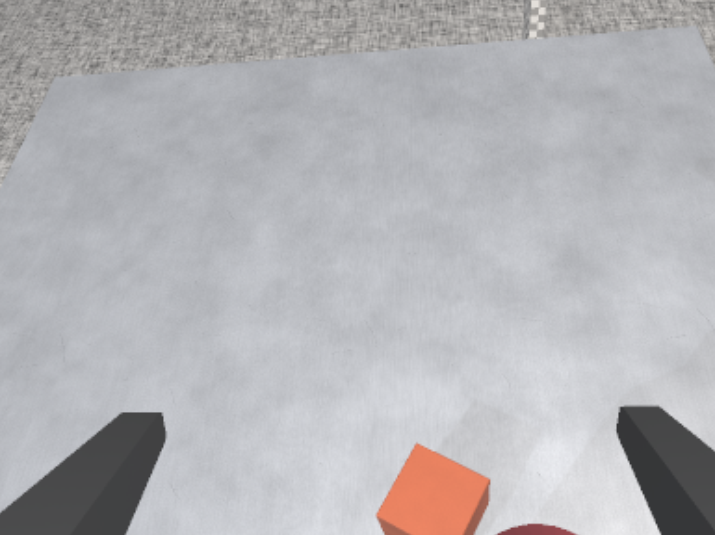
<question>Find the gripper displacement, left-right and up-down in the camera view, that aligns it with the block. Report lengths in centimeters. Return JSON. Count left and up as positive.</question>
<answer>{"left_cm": -2.1, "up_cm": -16.4}</answer>
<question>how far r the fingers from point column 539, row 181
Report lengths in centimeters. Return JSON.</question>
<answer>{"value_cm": 42.2}</answer>
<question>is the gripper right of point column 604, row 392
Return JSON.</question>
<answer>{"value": false}</answer>
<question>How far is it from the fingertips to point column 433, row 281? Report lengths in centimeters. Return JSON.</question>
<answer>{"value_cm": 34.7}</answer>
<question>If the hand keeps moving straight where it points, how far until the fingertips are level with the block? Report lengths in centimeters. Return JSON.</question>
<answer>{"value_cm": 15.5}</answer>
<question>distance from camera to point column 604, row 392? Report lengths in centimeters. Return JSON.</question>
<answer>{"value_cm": 40.5}</answer>
